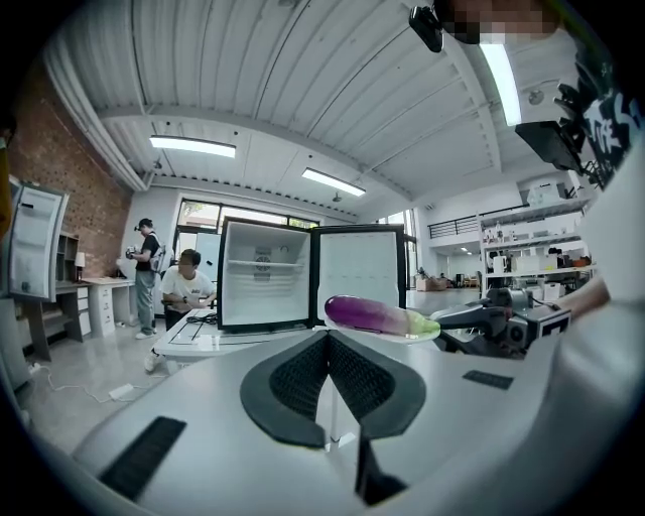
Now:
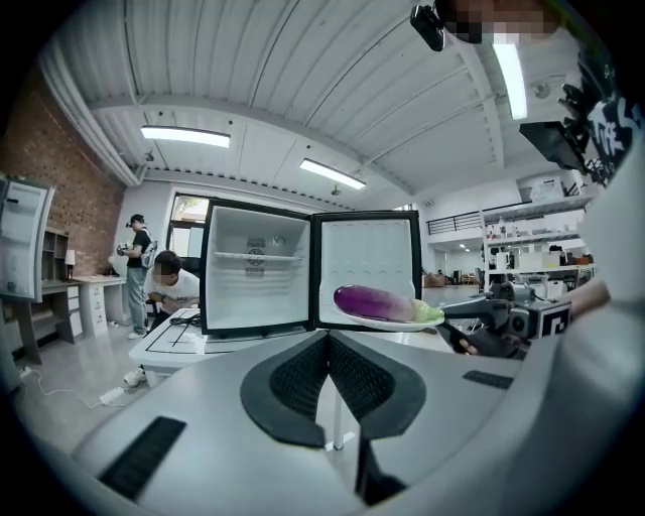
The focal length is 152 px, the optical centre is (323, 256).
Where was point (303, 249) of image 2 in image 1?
[304, 257]
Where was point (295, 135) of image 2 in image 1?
[298, 146]
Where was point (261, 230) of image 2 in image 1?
[267, 240]
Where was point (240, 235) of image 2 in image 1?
[249, 245]
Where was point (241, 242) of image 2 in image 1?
[250, 251]
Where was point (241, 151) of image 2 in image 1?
[246, 161]
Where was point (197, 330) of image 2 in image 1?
[211, 326]
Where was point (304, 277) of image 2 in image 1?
[305, 281]
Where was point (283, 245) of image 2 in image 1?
[287, 253]
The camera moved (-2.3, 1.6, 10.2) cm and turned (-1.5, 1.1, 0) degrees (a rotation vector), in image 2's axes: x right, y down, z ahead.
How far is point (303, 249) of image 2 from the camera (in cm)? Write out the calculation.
In image 1: (304, 257)
Lens distortion: small
With the camera's turn undone = (304, 257) rotated by (1.5, -1.1, 0) degrees = (301, 253)
Parallax in y = 253 − 249 = 4 px, too small to triangulate
Depth ≈ 65.7 cm
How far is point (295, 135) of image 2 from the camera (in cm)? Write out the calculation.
In image 1: (298, 146)
Lens distortion: too large to triangulate
Depth ≈ 163.3 cm
